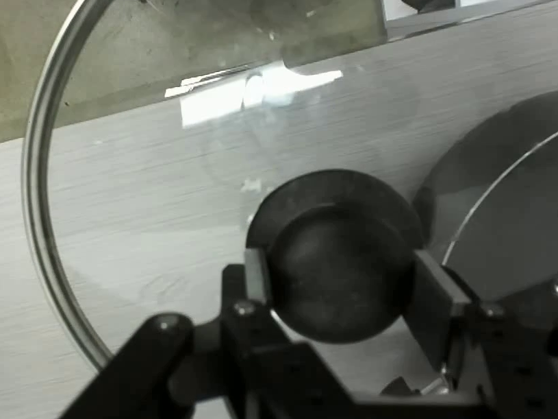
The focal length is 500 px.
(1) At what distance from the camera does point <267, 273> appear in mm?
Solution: around 151 millimeters
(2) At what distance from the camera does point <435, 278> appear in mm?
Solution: around 150 millimeters
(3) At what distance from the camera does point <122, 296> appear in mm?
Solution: around 414 millimeters
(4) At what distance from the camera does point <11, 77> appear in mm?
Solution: around 1180 millimeters
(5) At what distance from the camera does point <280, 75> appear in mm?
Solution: around 365 millimeters
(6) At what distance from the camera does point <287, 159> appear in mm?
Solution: around 385 millimeters
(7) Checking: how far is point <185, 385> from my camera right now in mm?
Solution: around 112 millimeters
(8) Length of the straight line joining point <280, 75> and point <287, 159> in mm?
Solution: around 62 millimeters
